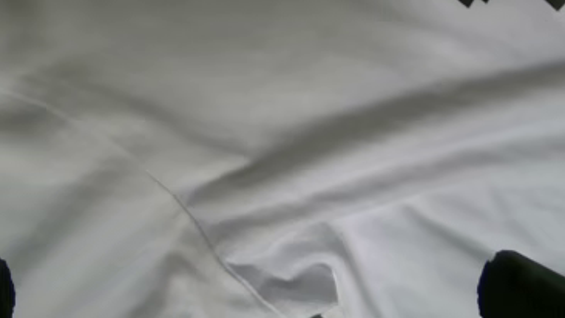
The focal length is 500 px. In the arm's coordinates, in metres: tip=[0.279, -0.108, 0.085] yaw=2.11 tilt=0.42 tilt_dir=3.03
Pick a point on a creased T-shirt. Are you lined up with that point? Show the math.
Creased T-shirt: at (241, 68)
Spot straight below the gripper: (178, 161)
Offset right in the image ~ 0.024 m
Offset up in the image ~ 0.034 m
Image right, in the arm's axes = (cos(yaw), sin(yaw)) = (cos(2.11), sin(2.11)) = (-0.513, 0.858)
Image up, in the arm's axes = (-sin(yaw), cos(yaw)) = (-0.858, -0.513)
Move = offset right * image right + offset up * image up = 0.024 * (-0.513, 0.858) + 0.034 * (-0.858, -0.513) = (-0.041, 0.003) m
Goal = tip + move = (0.279, -0.108) + (-0.041, 0.003) = (0.238, -0.105) m
Length of the move = sqrt((-0.041)**2 + 0.003**2) = 0.041 m
Lined up (within 0.02 m)? 0.041 >= 0.02, so no
